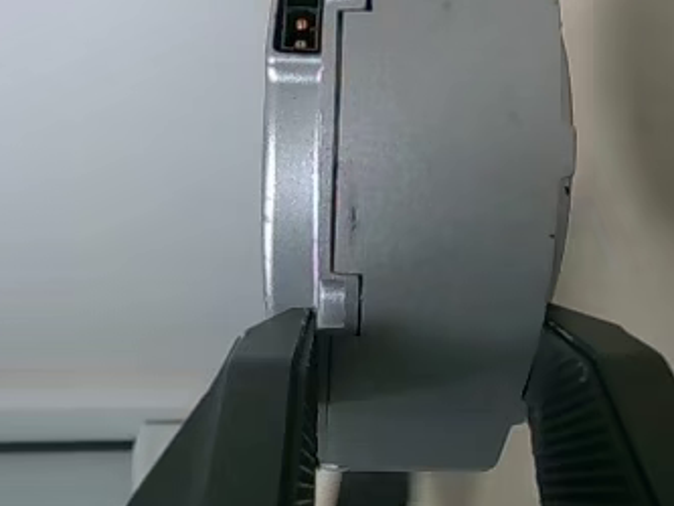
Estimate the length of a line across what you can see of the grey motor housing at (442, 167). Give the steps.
Real span ≈ 3.7 cm
Endpoints: (264, 162), (571, 171)
Span in pixels = √((571 - 264)² + (171 - 162)²) = 307 px
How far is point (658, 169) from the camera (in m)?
0.17
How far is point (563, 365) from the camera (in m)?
0.08
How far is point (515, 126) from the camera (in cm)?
8.6
